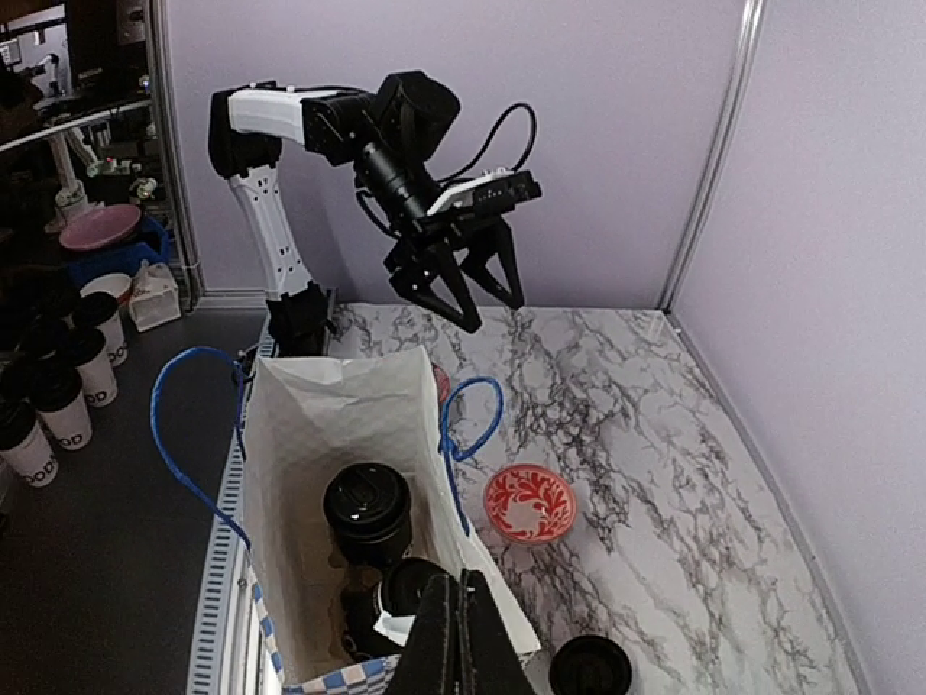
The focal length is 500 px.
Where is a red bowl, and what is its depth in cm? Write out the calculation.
Location: (531, 507)
Opposite edges: (485, 504), (576, 504)
Size in the image = 576 − 485 = 91 px
Actual size ≈ 11.3 cm
Depth = focal length × actual size / size in the image = 500 × 11.3 / 91 = 62.1 cm
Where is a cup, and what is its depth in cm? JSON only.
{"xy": [97, 310], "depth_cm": 70.5}
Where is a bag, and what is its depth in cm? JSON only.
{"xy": [323, 416], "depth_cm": 46.3}
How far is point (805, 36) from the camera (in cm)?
57.7
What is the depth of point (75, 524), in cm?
51.9
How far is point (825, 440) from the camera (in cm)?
59.9
